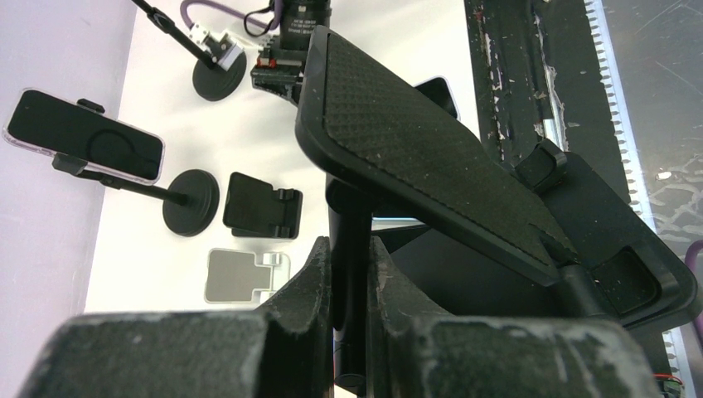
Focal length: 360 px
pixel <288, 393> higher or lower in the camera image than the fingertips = lower
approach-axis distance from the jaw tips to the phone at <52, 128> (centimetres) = 22.8
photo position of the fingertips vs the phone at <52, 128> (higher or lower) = lower
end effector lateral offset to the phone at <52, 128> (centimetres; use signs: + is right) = -32.9
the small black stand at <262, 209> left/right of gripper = left
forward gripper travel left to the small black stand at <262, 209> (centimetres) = 20.9
